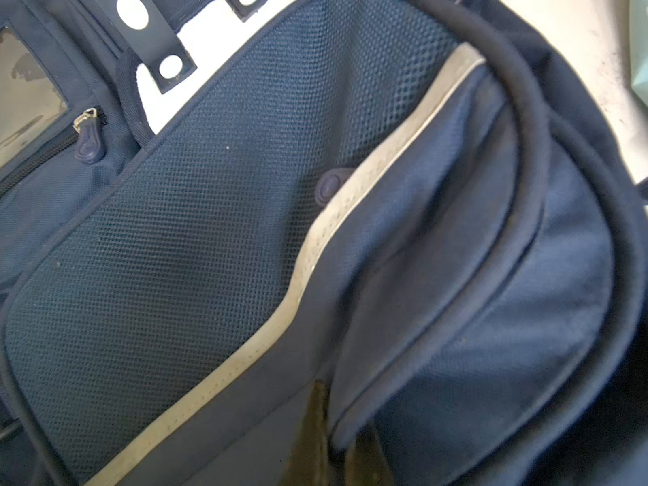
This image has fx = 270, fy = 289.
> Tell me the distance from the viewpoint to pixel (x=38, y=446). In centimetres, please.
13.5 centimetres, roughly.
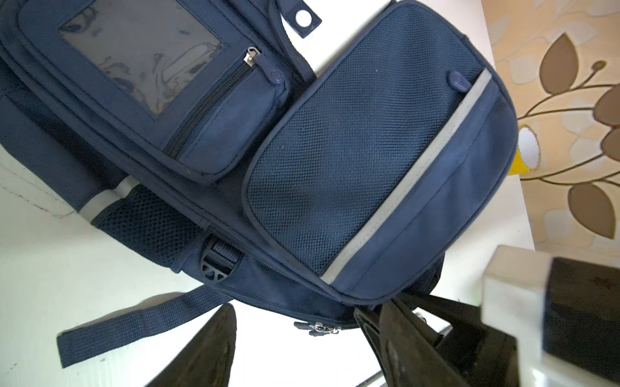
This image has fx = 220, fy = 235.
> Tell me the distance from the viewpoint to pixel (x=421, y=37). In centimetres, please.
18.9 centimetres, roughly.
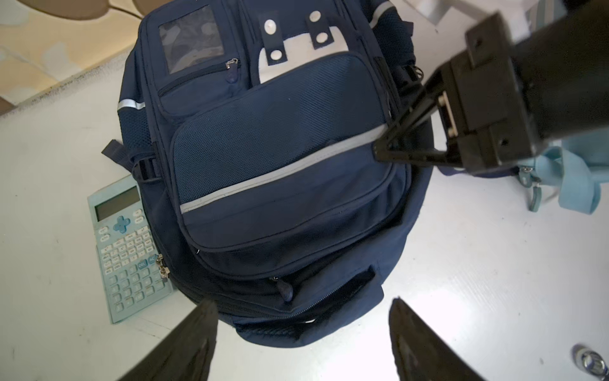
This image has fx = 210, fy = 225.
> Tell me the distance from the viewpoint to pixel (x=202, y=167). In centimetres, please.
21.5 centimetres, roughly.
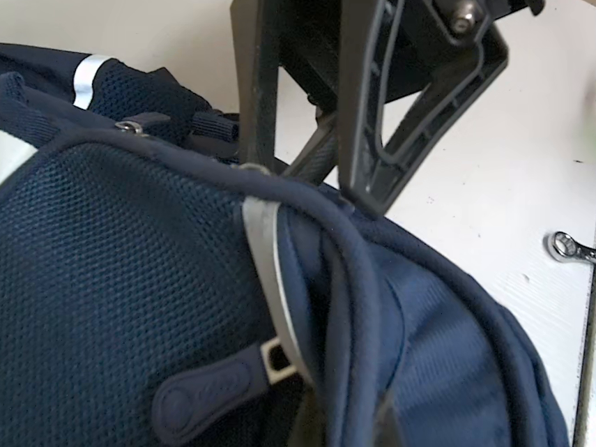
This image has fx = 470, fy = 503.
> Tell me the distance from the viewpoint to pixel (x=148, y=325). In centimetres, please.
12.8 centimetres, roughly.
